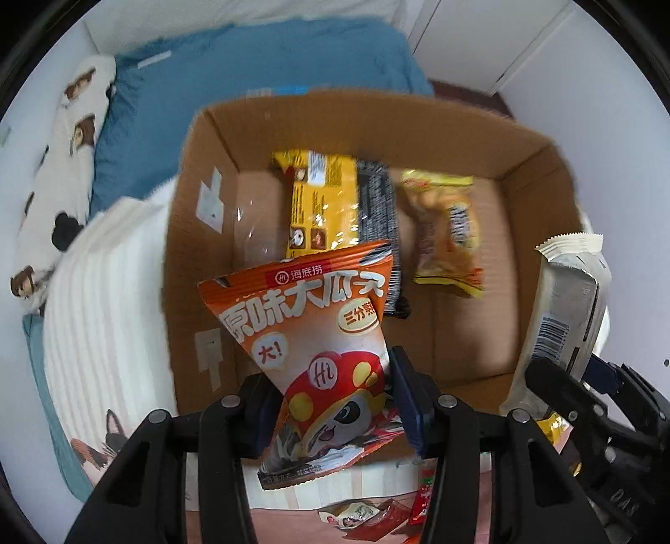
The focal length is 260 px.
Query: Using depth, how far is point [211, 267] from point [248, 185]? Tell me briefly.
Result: Approximately 10.2 cm.
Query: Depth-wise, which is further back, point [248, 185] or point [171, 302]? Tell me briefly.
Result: Point [248, 185] sits farther back.
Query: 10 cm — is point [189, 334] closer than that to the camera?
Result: No.
